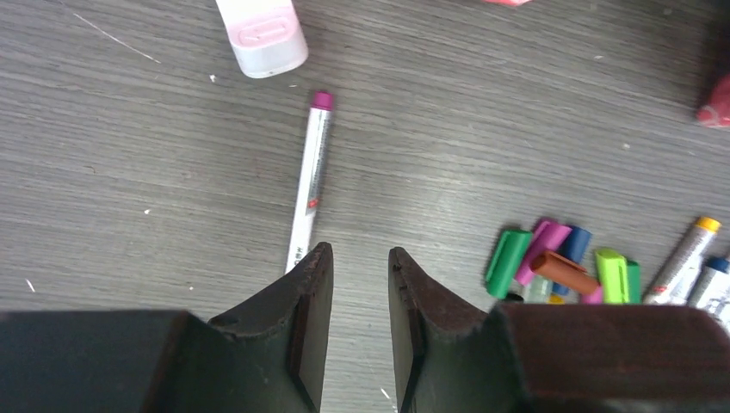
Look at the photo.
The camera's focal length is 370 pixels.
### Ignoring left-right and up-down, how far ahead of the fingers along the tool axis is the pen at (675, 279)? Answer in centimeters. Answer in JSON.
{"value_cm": 3.1}

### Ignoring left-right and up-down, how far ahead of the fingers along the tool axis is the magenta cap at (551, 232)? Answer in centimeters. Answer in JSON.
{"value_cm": 4.0}

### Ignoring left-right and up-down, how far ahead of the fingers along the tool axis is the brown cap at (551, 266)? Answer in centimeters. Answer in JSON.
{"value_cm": 2.1}

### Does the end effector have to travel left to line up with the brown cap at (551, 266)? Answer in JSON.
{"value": false}

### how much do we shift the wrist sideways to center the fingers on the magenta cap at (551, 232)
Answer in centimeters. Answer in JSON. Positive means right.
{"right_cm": 10.7}

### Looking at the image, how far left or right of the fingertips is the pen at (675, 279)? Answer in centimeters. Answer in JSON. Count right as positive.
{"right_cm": 19.6}

